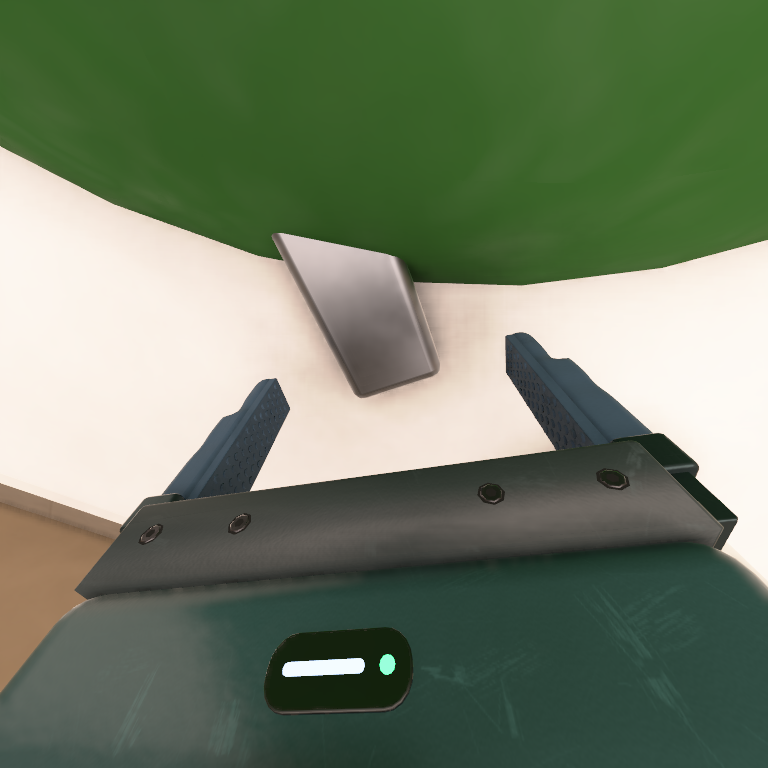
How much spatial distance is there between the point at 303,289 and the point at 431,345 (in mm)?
66

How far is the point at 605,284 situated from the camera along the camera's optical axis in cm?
15.6

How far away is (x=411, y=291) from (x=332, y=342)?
0.147 feet

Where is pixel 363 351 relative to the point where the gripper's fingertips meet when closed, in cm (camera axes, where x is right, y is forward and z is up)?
(-1.3, 0.0, 1.2)

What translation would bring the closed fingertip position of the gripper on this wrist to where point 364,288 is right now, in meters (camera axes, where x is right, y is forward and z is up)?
(-0.011, -0.016, 0.038)

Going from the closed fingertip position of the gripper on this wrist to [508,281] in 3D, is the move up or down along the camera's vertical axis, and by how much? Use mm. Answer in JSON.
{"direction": "up", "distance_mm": 46}

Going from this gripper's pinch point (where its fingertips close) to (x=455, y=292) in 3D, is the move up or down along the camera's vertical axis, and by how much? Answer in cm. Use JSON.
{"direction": "up", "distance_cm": 4.3}

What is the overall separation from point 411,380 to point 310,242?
79 millimetres

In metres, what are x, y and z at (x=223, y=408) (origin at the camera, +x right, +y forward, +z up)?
(-0.106, 0.203, -0.016)

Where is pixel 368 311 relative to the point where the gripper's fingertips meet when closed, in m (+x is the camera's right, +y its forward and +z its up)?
(-0.010, -0.011, 0.029)

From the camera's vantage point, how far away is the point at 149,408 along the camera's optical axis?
0.672 feet

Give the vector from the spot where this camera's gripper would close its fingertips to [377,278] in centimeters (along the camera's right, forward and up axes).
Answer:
(-0.5, -1.8, 4.1)

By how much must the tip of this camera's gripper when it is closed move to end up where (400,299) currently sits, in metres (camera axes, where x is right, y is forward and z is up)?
(0.005, -0.014, 0.033)

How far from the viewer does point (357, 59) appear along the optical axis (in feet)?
0.20

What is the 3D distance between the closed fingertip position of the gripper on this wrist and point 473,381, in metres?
0.06

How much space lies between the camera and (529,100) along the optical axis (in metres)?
0.07

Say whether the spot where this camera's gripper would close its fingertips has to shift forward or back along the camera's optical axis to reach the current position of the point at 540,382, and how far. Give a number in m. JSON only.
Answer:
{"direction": "back", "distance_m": 0.046}

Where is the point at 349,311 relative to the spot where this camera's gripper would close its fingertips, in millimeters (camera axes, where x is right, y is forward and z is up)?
(-18, -10, 29)

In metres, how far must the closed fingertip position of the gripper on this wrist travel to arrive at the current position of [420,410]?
0.06

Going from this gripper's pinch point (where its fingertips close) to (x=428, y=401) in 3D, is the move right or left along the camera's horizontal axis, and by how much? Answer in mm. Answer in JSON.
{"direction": "right", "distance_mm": 26}
